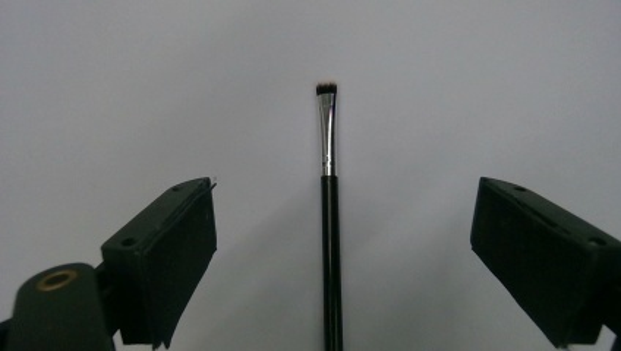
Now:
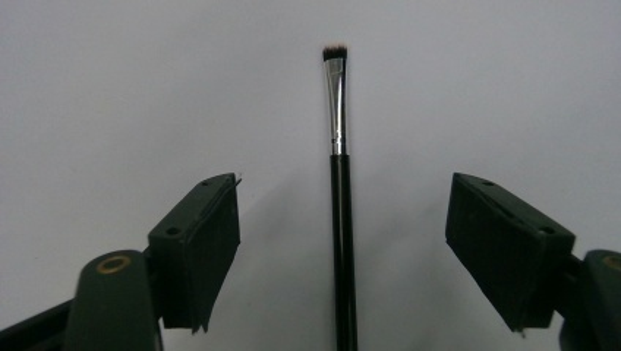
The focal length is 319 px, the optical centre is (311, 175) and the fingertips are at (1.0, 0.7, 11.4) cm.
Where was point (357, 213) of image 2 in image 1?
[344, 228]
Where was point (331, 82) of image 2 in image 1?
[323, 113]
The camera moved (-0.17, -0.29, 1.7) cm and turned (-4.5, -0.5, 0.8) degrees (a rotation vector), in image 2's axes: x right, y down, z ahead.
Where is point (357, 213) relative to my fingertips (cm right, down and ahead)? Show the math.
Match in image 1: (344, 228)
Lens distortion: small
With the camera's turn undone = (344, 228) rotated by (4.5, 0.5, -0.8) degrees = (347, 202)
Shift in y = 202 - 213 = -11 px
Pixels from centre = 202 - 175 = 27 px
Depth = (focal length × move down - pixels from centre × move ahead) / shift = (319 × (-0.29) - 27 × 1.7) / (-11) = (-92.51 - 45.9) / (-11) = -138.41 / (-11) = 12.6 cm
Right of the camera = (x - centre x) × depth / focal length = (357 - 311) × 12.6 / 319 = 1.8 cm
Down from the camera = (y - centre y) × depth / focal length = (213 - 175) × 12.6 / 319 = 1.5 cm
Offset = (right, down, depth) - fingertips = (1.8, 1.5, 12.6) - (1.0, 0.7, 11.4) = (0.8, 0.8, 1.2) cm
Would the fingertips close on that exact spot? maybe
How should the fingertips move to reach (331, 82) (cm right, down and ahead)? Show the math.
Match in image 1: (323, 113)
Lens distortion: small
With the camera's turn undone = (323, 113) rotated by (4.5, 0.5, -0.8) degrees = (325, 86)
Shift in x = 325 - 331 = -6 px, too small to triangulate
Estimated depth ≈ 13.1 cm
Right of the camera = (x - centre x) × depth / focal length = (331 - 311) × 13.1 / 319 = 0.8 cm
Down from the camera = (y - centre y) × depth / focal length = (82 - 175) × 13.1 / 319 = -3.8 cm
Offset = (right, down, depth) - fingertips = (0.8, -3.8, 13.1) - (1.0, 0.7, 11.4) = (-0.2, -4.5, 1.7) cm
Would the fingertips close on that exact spot? no
